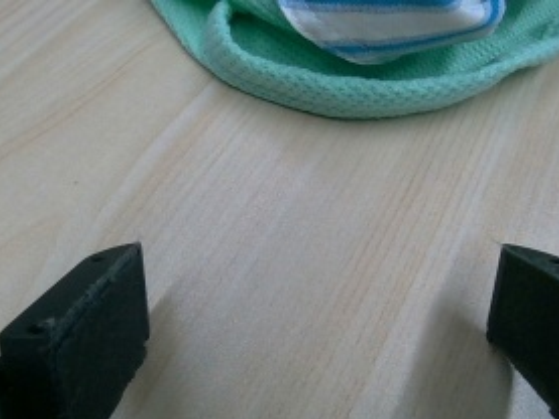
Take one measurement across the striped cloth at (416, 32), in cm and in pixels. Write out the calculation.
Physical span ≈ 5.4 cm
Edges: (299, 32), (489, 32)
Span in the image = 489 − 299 = 190 px
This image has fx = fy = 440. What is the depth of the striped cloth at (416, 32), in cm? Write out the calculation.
Distance from the camera = focal length × physical span / span in the image = 440 × 5.4 / 190 = 12.5 cm
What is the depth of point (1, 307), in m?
0.106
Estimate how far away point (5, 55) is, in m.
0.148
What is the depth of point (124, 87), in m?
0.141
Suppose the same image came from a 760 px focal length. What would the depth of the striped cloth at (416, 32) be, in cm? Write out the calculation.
Distance from the camera = focal length × physical span / span in the image = 760 × 5.4 / 190 = 21.6 cm
